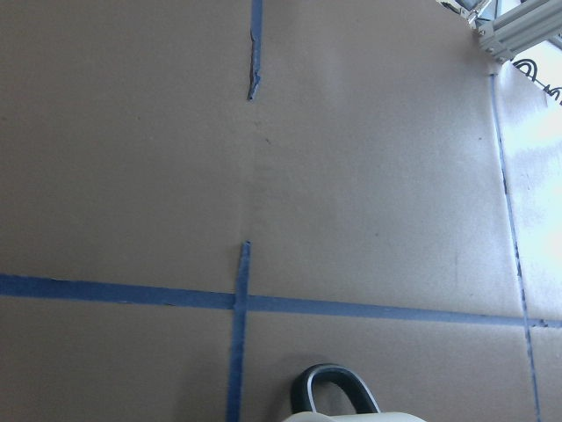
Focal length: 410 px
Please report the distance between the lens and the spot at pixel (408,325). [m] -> 0.353 m
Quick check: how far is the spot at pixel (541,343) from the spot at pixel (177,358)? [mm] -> 474 mm
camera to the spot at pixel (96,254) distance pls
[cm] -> 21.3 cm
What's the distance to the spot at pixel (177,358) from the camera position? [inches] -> 8.9 in
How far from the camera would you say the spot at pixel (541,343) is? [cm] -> 50.1 cm
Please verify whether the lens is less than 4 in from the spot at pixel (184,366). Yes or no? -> no
